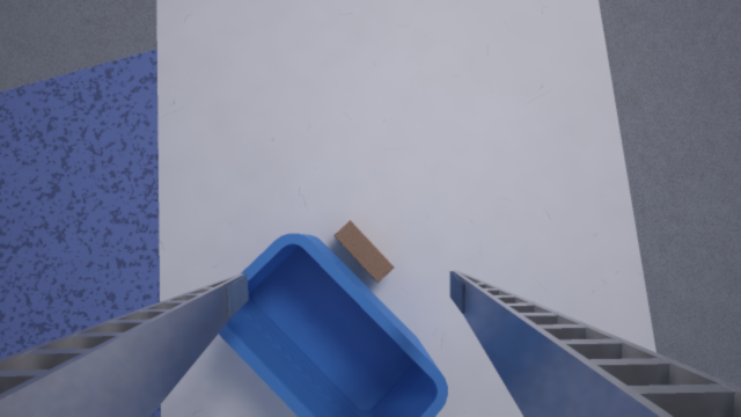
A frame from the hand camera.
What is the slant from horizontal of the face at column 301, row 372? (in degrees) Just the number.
90
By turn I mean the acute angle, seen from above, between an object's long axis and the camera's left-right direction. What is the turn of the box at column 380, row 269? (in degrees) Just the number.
47
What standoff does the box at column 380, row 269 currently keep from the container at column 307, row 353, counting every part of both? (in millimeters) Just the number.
9
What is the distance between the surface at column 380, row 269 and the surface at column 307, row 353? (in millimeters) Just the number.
91
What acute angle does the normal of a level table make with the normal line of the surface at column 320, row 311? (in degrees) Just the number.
0
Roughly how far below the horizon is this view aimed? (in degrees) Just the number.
83
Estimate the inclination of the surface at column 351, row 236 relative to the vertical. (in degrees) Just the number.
90
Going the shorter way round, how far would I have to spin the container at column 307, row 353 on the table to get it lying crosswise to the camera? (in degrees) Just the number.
45
